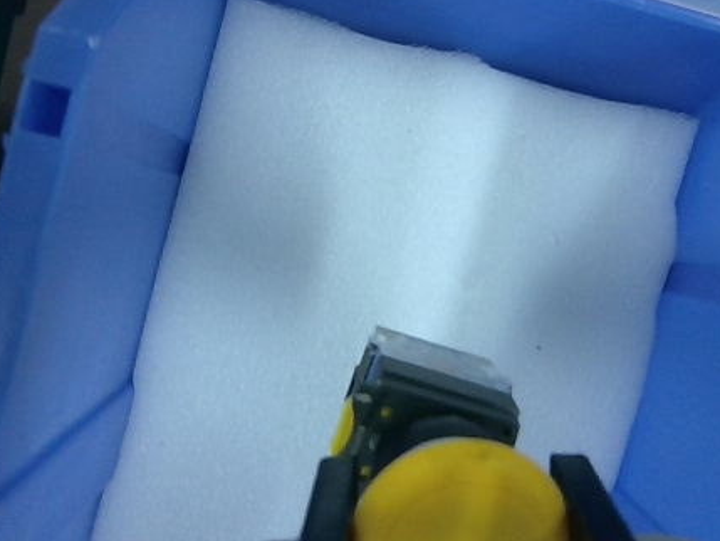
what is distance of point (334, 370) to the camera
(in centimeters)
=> Around 27 cm
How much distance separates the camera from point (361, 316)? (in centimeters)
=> Around 27 cm
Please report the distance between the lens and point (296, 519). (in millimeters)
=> Around 273 mm
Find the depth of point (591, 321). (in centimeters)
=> Around 27 cm
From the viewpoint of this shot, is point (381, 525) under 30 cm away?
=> Yes
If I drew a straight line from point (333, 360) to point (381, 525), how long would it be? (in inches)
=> Around 5 in
